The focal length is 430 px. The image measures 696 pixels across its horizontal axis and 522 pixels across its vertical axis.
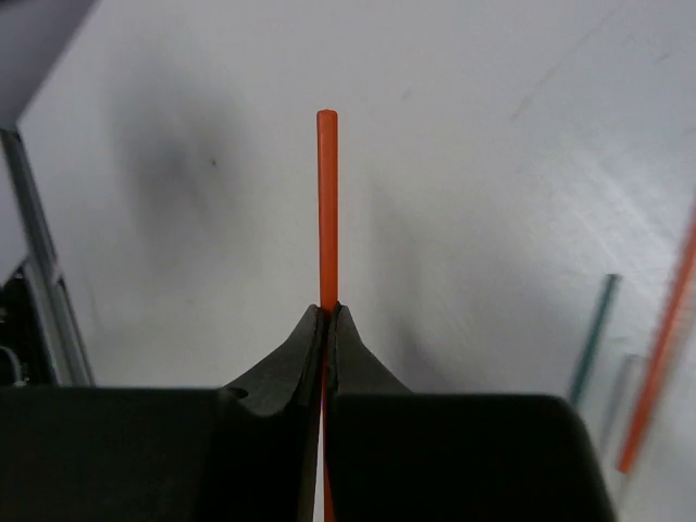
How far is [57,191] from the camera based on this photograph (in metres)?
0.416

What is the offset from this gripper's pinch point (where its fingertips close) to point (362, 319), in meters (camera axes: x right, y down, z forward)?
(0.014, 0.013, 0.093)

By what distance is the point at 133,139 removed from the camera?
0.361 m

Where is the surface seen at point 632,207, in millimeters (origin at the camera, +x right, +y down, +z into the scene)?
(124, -26, 183)

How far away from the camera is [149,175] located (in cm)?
34.7

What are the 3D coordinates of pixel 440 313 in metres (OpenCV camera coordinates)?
(0.048, 0.024, 0.221)

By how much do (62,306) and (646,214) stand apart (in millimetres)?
458

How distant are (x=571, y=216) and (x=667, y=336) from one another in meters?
0.063

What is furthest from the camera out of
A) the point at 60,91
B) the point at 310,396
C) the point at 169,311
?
the point at 60,91

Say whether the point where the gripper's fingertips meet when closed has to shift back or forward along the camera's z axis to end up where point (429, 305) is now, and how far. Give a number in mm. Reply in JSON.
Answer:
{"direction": "forward", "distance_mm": 75}

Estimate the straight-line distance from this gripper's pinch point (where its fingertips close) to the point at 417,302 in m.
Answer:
0.089

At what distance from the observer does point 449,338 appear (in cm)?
21.8

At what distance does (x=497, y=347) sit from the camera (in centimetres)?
20.6

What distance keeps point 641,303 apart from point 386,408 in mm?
190

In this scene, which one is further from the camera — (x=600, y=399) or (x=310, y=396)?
(x=600, y=399)

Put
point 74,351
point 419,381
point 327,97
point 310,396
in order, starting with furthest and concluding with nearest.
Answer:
1. point 74,351
2. point 327,97
3. point 419,381
4. point 310,396

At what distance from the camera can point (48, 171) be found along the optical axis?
1.404 ft

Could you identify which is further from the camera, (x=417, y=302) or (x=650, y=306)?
(x=417, y=302)

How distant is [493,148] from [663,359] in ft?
0.395

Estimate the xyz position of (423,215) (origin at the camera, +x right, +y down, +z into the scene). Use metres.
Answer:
(0.040, -0.028, 0.230)

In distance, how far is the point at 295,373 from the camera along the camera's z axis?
3.40 inches

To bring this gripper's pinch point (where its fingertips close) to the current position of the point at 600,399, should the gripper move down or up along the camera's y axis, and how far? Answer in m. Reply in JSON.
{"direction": "down", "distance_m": 0.041}

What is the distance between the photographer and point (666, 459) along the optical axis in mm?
172

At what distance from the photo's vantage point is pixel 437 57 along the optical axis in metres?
0.232

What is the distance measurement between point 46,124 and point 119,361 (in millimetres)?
274

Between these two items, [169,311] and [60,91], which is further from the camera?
[60,91]

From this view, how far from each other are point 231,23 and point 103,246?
214 millimetres
